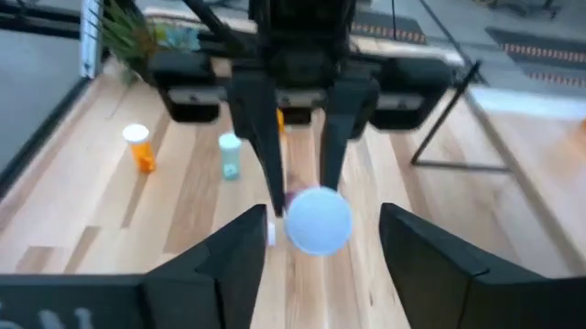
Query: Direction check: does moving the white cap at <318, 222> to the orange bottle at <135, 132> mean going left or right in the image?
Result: left
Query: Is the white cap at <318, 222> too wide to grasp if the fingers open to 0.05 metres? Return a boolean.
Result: false
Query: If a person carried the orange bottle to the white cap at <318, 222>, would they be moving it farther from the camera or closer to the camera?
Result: closer
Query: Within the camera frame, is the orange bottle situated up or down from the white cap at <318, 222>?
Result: up
